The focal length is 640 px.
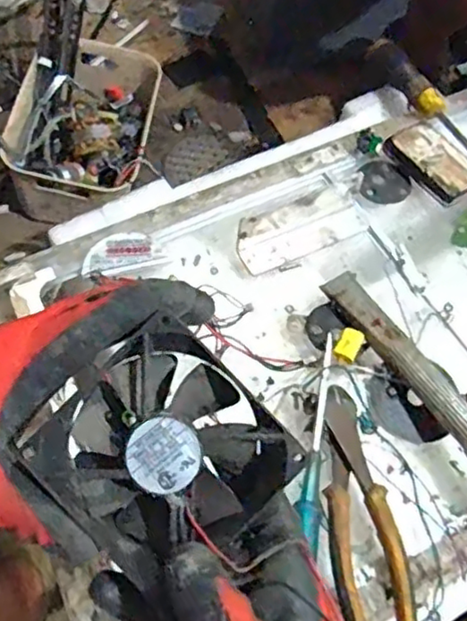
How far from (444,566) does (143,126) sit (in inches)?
27.69

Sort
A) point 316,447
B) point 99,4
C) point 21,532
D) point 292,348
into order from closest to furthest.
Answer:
1. point 21,532
2. point 316,447
3. point 292,348
4. point 99,4

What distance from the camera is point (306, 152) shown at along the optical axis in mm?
692

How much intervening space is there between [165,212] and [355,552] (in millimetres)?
350

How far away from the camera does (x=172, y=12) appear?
4.200 ft

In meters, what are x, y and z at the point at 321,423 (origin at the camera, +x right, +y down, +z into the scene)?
(0.068, 0.087, 0.522)

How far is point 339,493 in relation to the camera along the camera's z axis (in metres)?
0.50

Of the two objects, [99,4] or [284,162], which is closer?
[284,162]

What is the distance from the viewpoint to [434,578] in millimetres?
488

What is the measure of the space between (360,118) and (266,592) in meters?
0.58

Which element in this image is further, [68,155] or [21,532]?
[68,155]

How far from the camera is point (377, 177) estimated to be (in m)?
0.67

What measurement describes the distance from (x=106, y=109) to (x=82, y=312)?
0.83 meters

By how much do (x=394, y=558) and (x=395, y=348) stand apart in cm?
16.1

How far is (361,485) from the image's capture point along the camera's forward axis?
506 millimetres

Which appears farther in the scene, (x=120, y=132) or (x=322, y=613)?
(x=120, y=132)

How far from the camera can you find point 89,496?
0.954 feet

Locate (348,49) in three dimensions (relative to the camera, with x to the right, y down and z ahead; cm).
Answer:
(19.9, -45.6, 109.5)

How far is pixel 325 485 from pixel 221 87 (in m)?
0.86

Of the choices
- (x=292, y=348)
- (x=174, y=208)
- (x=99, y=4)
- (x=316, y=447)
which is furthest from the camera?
(x=99, y=4)

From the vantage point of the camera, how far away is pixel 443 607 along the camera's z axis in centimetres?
50.2

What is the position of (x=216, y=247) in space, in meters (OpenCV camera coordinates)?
(-0.017, -0.064, 0.626)

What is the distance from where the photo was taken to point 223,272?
0.61 m
